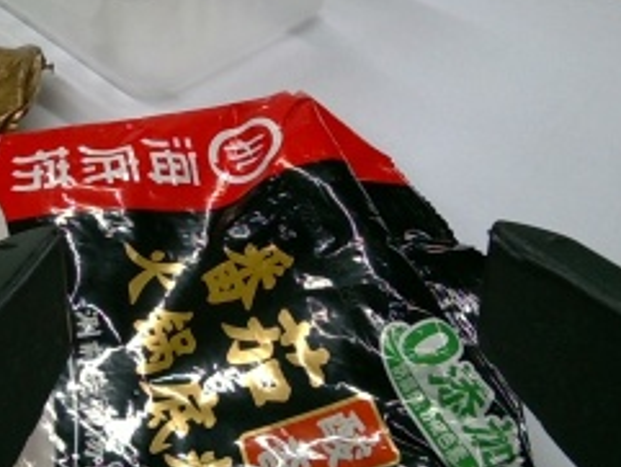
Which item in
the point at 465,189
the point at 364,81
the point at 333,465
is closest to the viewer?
the point at 333,465

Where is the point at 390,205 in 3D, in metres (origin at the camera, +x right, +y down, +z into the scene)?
(0.023, -0.009, 0.174)

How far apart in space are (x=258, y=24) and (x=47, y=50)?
4.12 inches

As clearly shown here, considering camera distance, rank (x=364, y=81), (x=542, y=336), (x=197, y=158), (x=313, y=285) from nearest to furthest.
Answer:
1. (x=542, y=336)
2. (x=313, y=285)
3. (x=197, y=158)
4. (x=364, y=81)

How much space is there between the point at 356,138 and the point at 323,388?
0.304ft

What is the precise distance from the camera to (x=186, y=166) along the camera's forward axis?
17.1 cm

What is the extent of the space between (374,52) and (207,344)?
0.660ft

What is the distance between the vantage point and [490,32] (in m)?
0.317

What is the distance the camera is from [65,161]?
158 millimetres

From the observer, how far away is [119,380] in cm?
13.0

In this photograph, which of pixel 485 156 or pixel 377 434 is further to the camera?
pixel 485 156

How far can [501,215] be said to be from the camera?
8.86 inches

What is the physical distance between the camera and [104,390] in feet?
0.418

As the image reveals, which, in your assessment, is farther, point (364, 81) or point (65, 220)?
point (364, 81)

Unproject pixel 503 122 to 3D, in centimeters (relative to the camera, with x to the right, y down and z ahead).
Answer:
(8.5, -5.0, 26.5)

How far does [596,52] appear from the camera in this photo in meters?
0.315

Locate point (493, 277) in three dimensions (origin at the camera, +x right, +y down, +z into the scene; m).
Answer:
(0.029, 0.007, 0.096)

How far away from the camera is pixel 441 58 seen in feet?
0.962

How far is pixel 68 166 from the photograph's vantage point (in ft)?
0.514

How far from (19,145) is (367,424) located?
0.127 meters

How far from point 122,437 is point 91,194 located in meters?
0.068

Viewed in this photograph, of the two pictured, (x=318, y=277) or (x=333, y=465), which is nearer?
(x=333, y=465)

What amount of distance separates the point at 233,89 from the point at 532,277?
194 millimetres
